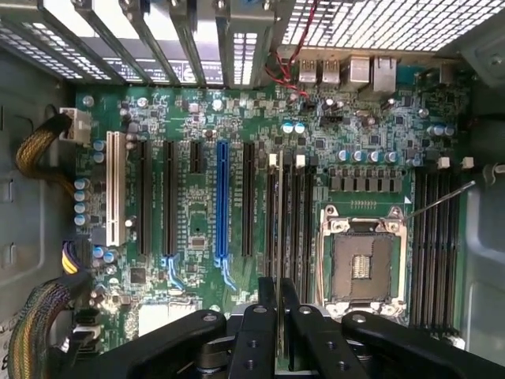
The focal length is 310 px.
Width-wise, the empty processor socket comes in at 5 centimeters.
